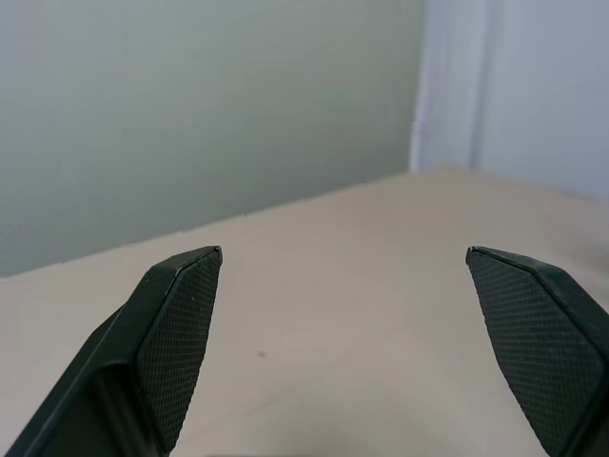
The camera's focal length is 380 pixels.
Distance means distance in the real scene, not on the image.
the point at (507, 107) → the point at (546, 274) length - 1.017m
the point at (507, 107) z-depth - 0.927m
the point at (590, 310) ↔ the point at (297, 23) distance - 0.915m
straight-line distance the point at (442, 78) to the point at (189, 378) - 1.154m
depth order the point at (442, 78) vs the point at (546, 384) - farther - The point at (442, 78)
